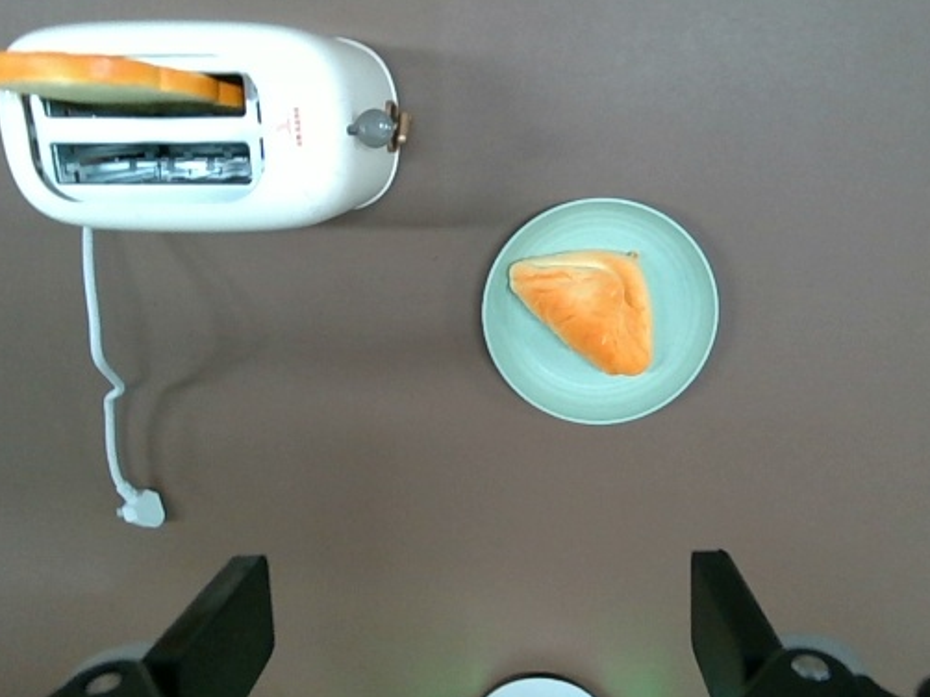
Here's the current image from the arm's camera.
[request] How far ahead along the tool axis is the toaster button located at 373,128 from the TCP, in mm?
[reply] 314
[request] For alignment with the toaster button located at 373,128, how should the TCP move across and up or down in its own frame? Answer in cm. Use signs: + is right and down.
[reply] (-9.3, -12.4)
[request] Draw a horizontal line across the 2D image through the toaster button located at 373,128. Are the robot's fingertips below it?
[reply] yes
